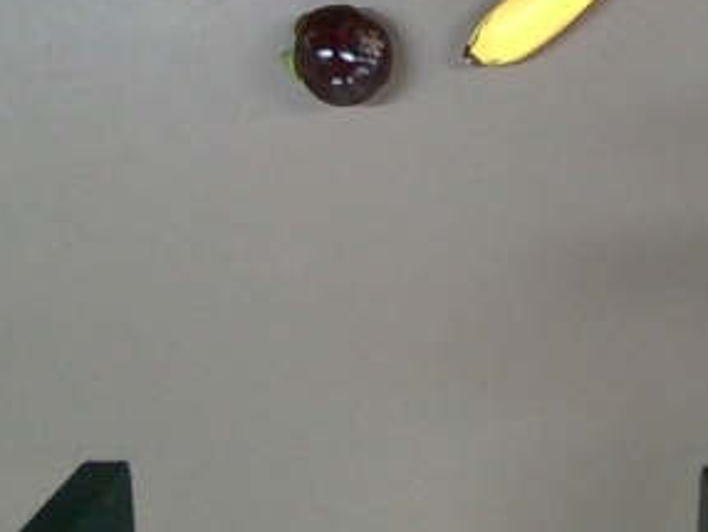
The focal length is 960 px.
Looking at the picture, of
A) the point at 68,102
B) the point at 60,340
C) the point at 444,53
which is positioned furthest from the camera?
the point at 60,340

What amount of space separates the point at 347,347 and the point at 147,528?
0.20m

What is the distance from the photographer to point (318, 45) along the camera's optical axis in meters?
0.55

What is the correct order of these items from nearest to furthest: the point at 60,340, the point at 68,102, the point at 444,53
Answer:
1. the point at 444,53
2. the point at 68,102
3. the point at 60,340

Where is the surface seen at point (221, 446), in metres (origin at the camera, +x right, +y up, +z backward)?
(-0.087, -0.121, -0.687)

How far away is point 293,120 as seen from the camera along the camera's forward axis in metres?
0.62

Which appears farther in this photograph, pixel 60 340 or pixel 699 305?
pixel 60 340

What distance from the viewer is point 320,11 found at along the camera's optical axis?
56.4 centimetres

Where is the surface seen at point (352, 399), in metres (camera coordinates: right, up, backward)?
(0.001, -0.088, -0.664)

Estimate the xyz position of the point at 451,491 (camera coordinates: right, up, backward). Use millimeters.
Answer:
(68, -152, -671)

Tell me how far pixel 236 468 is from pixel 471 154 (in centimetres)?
27.1

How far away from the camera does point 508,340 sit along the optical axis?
2.089ft

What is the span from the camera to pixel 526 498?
0.66 metres

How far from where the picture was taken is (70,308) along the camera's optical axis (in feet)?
2.22

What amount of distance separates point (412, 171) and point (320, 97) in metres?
0.08

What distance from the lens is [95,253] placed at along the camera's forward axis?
0.66m

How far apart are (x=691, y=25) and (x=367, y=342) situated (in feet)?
0.96

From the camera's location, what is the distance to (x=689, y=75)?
57.4 centimetres

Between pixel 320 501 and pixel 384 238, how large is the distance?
19.1cm

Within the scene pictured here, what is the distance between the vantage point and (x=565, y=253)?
2.019 feet

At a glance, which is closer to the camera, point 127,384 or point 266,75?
point 266,75

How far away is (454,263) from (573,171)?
3.85 inches
